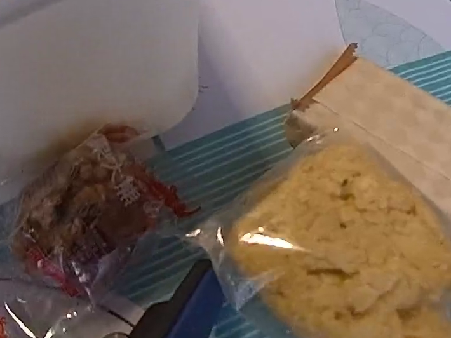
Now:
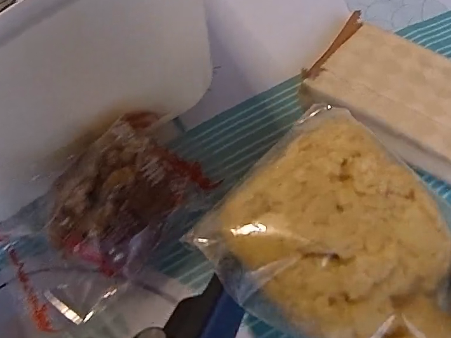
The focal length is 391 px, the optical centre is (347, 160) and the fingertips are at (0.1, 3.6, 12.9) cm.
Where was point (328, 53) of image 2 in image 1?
[320, 85]
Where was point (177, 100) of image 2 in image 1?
[160, 116]
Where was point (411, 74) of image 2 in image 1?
[403, 114]
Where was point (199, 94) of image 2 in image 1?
[183, 113]
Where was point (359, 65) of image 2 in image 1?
[351, 101]
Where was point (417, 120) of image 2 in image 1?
[407, 163]
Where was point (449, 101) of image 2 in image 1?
[440, 146]
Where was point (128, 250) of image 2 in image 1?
[94, 272]
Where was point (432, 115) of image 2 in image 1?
[422, 159]
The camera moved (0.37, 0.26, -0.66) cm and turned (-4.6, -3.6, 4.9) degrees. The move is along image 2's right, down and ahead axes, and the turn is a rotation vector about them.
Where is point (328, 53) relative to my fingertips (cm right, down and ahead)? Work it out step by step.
Same point in image 1: (320, 85)
Lens distortion: small
Corrected for the turn = (320, 85) rotated by (4.6, 3.6, -4.9) degrees = (337, 54)
Shift in x = 337 - 328 = 9 px, too small to triangulate
Estimated depth ≈ 16.9 cm
Right of the camera = (x - centre x) × depth / focal length = (328 - 347) × 16.9 / 391 = -0.8 cm
Down from the camera = (y - centre y) × depth / focal length = (53 - 160) × 16.9 / 391 = -4.6 cm
From the fingertips = (right, down, depth) - fingertips = (-0.8, -4.6, 16.9) - (0.1, 3.6, 12.9) = (-0.9, -8.2, 4.0) cm
Between the fingers? no
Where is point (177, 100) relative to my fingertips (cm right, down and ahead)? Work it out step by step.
Same point in image 1: (160, 116)
Lens distortion: too large to triangulate
Estimated depth ≈ 14.6 cm
Right of the camera ≈ -6.9 cm
Down from the camera ≈ -2.4 cm
From the fingertips = (right, down, depth) - fingertips = (-6.9, -2.4, 14.6) - (0.1, 3.6, 12.9) = (-7.0, -6.0, 1.7) cm
Between the fingers? no
